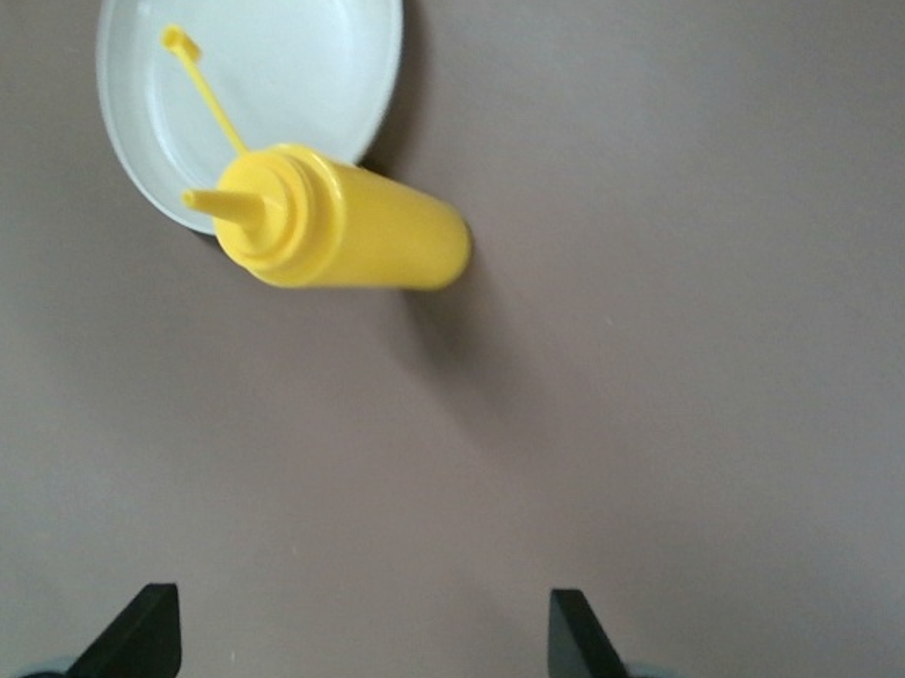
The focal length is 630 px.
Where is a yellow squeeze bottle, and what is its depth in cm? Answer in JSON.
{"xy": [304, 219], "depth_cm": 19.4}
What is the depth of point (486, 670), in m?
0.355
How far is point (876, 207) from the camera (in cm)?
26.5
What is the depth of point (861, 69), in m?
0.261
